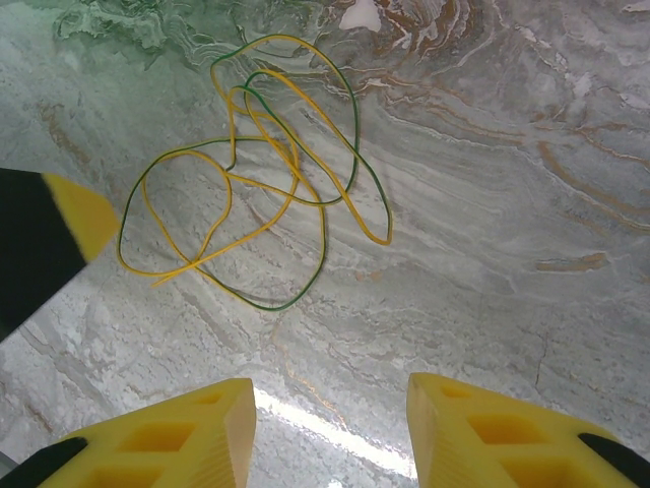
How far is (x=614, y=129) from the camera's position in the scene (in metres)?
0.151

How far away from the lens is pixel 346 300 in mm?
179

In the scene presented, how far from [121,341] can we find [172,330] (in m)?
0.036

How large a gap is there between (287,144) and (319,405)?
0.125 meters

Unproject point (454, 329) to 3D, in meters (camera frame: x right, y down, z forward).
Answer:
(0.053, 0.035, 0.162)

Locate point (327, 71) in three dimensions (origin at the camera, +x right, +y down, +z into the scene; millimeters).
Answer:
(1, -86, 196)

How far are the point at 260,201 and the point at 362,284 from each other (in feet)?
0.220

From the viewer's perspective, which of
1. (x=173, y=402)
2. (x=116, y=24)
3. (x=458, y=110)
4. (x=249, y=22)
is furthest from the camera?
(x=116, y=24)

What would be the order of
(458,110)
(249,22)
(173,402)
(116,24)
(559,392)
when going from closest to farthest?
(173,402) < (559,392) < (458,110) < (249,22) < (116,24)

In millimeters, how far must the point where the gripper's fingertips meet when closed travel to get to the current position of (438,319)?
85

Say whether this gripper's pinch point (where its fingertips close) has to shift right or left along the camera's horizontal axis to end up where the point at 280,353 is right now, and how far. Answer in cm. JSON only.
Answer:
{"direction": "left", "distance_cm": 2.3}

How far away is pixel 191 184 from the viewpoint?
0.217m

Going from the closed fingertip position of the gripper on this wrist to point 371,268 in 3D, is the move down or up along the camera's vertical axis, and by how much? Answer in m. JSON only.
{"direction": "up", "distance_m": 0.025}

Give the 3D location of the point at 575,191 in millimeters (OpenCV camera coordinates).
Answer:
(97, -21, 153)

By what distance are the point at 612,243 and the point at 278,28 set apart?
0.185m

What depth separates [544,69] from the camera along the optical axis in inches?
6.38

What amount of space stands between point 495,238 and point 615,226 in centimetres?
4.2

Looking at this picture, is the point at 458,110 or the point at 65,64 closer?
the point at 458,110

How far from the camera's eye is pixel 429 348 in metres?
0.165

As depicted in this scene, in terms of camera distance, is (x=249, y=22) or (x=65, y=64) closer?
(x=249, y=22)

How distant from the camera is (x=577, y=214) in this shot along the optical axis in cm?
15.2

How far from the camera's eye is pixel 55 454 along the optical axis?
61mm

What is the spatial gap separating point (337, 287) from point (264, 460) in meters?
0.088

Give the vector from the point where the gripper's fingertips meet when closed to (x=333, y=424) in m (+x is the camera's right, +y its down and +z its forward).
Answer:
(0.002, 0.044, 0.082)

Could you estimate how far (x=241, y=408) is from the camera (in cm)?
8.2

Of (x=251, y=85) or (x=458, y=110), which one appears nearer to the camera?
(x=458, y=110)

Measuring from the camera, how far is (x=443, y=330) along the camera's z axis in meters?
0.164
